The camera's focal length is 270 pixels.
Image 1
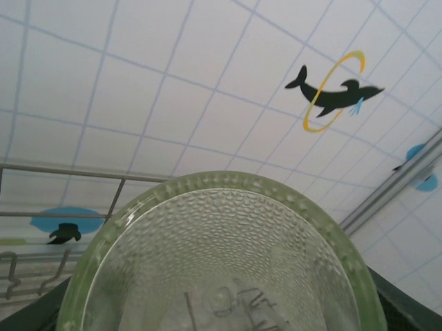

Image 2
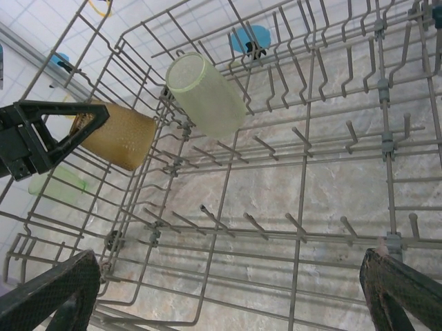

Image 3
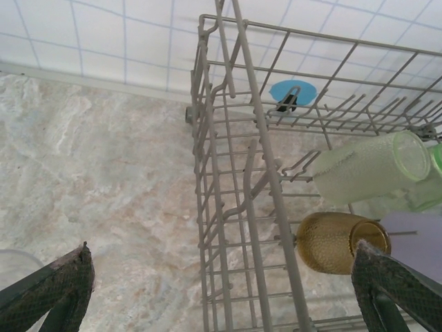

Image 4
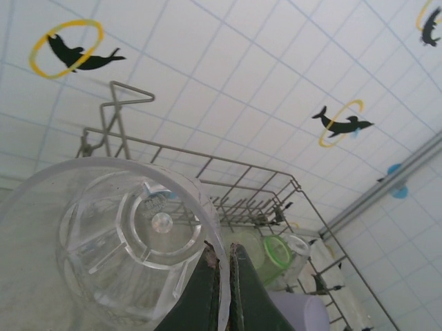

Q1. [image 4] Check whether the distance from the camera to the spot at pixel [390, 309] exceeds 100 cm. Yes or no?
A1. no

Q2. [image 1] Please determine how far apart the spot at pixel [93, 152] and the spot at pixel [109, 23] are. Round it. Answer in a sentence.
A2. The distance from the spot at pixel [93, 152] to the spot at pixel [109, 23] is 15 cm.

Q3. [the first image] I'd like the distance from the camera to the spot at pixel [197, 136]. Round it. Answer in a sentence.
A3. From the lens, the spot at pixel [197, 136] is about 36 cm away.

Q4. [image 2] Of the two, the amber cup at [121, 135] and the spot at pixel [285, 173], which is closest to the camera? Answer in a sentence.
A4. Depth-wise, of the amber cup at [121, 135] and the spot at pixel [285, 173], the nearer is the amber cup at [121, 135].

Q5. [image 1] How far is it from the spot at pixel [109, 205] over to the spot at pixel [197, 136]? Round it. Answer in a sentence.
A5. The spot at pixel [109, 205] and the spot at pixel [197, 136] are 16 cm apart.

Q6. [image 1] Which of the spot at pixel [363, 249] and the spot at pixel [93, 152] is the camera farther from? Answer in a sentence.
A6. Of the spot at pixel [363, 249] and the spot at pixel [93, 152], the more remote from the camera is the spot at pixel [363, 249].

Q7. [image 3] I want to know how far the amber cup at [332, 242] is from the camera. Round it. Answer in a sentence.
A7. Judging by eye, the amber cup at [332, 242] is 28 cm from the camera.

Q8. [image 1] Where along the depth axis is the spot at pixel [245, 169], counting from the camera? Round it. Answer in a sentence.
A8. The depth of the spot at pixel [245, 169] is 44 cm.

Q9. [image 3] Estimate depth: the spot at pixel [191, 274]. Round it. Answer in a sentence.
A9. Along the camera's viewing axis, the spot at pixel [191, 274] is 33 cm out.

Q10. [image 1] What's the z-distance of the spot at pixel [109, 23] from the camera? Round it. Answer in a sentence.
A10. The range from the camera to the spot at pixel [109, 23] is 24 cm.

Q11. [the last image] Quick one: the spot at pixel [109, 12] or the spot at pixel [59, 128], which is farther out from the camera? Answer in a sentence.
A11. Of the two, the spot at pixel [59, 128] and the spot at pixel [109, 12], the farther is the spot at pixel [59, 128].

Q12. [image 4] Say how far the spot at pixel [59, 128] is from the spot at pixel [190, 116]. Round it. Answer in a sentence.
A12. Measured in 3D, the distance from the spot at pixel [59, 128] to the spot at pixel [190, 116] is 21 cm.

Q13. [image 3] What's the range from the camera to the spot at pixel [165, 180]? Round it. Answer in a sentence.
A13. The camera is separated from the spot at pixel [165, 180] by 39 cm.

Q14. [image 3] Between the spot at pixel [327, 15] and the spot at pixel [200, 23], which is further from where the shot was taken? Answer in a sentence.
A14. Looking at the spot at pixel [200, 23] and the spot at pixel [327, 15], the one further back is the spot at pixel [327, 15].

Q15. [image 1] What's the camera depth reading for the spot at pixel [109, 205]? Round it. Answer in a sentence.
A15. The camera is separated from the spot at pixel [109, 205] by 38 cm.

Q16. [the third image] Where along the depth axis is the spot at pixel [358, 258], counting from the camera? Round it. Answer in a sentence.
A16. Measured from the camera, the spot at pixel [358, 258] is 9 cm away.

